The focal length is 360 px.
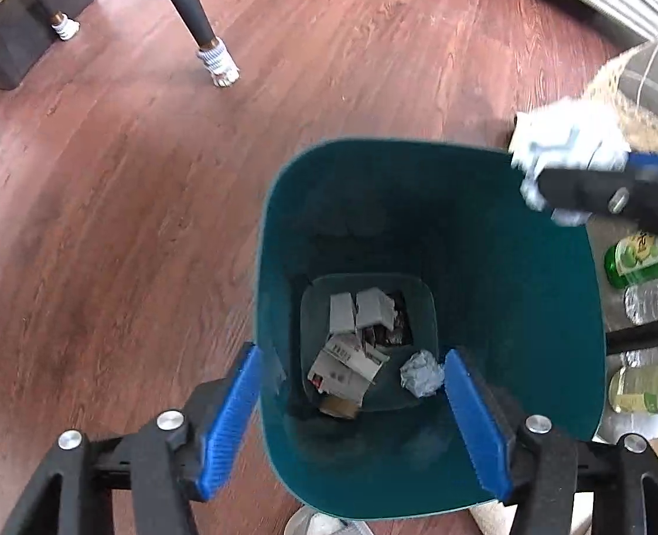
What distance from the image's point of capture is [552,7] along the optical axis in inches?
29.05

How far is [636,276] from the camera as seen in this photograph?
32.2 cm

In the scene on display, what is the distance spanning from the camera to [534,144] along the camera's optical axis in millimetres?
122

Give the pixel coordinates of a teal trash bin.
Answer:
(529,328)

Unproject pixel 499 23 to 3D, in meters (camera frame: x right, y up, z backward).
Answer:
(0.416, 0.610, -0.670)

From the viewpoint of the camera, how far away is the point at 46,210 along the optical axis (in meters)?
0.475

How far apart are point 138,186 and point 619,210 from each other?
1.892ft

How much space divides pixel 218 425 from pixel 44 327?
1.804 feet

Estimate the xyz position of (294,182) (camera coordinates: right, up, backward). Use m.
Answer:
(-0.022, 0.053, -0.220)

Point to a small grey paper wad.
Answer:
[421,372]

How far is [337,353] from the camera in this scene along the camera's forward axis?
0.430m

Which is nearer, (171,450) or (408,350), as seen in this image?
(171,450)

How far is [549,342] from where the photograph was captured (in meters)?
0.249

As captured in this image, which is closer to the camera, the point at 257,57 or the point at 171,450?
the point at 171,450

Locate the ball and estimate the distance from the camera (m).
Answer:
(568, 149), 0.115 m

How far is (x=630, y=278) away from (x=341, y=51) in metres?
0.609

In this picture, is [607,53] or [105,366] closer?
[105,366]

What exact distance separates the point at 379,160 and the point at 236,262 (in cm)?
30.5

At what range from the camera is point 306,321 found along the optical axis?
45.5 cm

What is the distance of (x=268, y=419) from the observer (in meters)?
0.182
